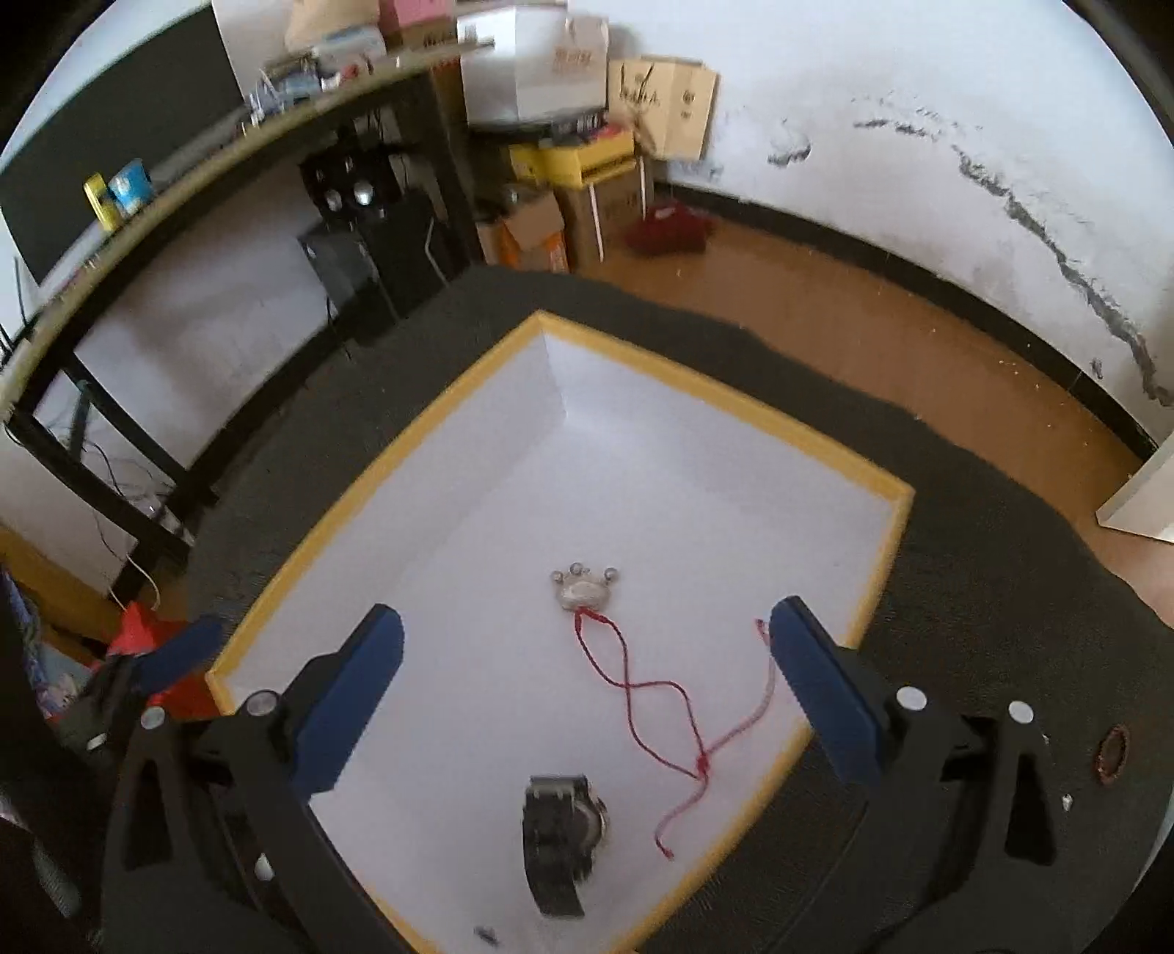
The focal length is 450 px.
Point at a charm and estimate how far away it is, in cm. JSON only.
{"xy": [577, 591], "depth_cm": 28.4}
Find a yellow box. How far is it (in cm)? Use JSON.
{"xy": [572, 166], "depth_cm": 95.8}
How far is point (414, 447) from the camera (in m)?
0.245
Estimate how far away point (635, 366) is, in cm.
25.4
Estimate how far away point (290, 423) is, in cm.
42.0
